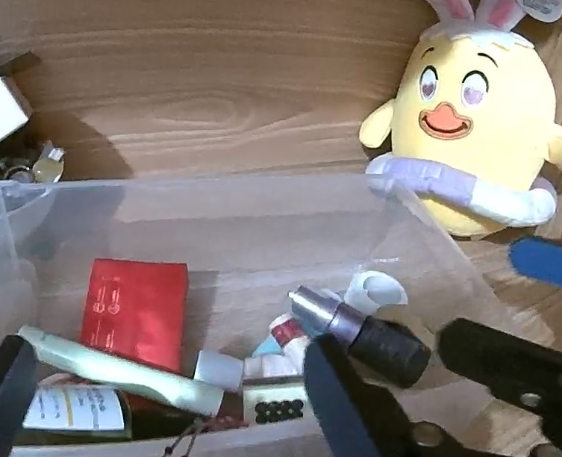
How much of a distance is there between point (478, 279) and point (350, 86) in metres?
0.241

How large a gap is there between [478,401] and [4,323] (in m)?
0.242

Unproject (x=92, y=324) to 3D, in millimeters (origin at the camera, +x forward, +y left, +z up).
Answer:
(224, 98, -52)

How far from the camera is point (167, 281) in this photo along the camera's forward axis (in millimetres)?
250

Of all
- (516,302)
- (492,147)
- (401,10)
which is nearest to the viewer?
(492,147)

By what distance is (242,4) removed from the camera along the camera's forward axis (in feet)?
1.071

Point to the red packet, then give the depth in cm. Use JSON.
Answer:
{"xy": [135, 310], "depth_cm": 23.4}

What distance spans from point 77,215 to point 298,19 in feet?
0.787

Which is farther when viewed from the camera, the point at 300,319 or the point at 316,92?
the point at 316,92

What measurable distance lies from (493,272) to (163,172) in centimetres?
30.2

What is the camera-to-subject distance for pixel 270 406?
20.3 cm

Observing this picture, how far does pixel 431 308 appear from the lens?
273mm

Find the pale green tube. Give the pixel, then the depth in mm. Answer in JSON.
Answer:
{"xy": [120, 370], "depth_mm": 201}

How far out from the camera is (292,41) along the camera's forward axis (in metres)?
0.363

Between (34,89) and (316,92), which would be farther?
(316,92)

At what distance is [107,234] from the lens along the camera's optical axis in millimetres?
257

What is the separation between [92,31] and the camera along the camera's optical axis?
0.289m

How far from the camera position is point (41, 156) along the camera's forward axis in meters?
0.276

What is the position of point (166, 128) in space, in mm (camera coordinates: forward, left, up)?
(362, 92, 83)
